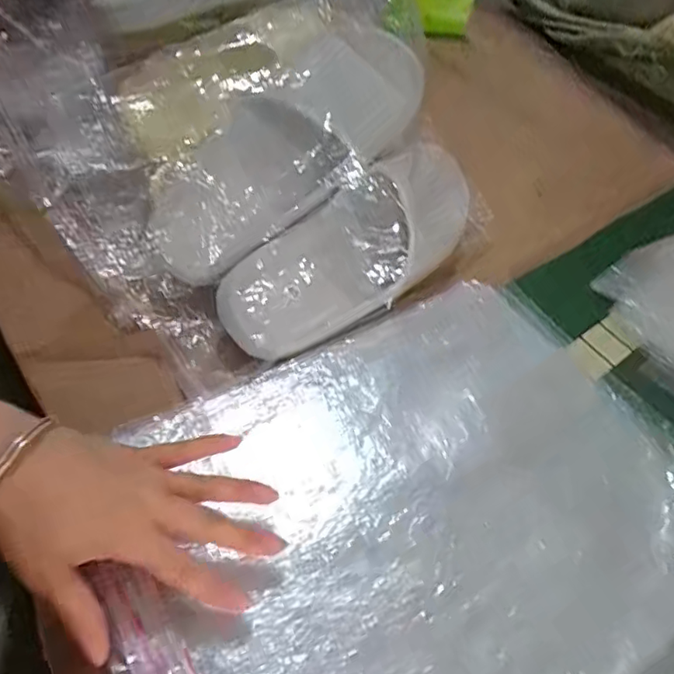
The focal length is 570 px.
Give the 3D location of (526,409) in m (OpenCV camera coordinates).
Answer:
(0.149, 0.057, 0.449)

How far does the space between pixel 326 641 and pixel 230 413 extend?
0.165 meters

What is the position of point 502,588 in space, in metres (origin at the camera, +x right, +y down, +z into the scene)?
(0.106, 0.161, 0.364)

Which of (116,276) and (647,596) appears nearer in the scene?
(647,596)

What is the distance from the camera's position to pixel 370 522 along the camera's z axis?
37.2cm

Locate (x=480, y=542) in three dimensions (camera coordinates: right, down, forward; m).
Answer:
(0.095, 0.136, 0.377)

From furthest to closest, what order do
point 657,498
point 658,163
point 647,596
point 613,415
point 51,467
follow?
point 658,163 → point 613,415 → point 657,498 → point 647,596 → point 51,467

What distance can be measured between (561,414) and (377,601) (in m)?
0.212

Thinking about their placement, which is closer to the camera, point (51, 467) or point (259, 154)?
point (51, 467)

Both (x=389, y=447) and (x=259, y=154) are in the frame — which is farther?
(x=259, y=154)

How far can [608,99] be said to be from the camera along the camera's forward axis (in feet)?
2.796

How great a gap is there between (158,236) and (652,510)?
0.412 metres

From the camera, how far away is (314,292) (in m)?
0.475

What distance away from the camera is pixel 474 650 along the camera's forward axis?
338 millimetres

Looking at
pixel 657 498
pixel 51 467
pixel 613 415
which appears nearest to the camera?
pixel 51 467

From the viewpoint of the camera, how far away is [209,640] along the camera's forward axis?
318 mm

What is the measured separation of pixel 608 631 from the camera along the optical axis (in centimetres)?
35.6

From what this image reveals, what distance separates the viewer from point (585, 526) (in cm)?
39.7

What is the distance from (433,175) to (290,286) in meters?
0.171

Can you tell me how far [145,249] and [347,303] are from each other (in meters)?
0.168

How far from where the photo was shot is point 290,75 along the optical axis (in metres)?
0.435

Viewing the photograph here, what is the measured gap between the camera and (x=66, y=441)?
31.3 centimetres

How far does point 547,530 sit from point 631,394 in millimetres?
152
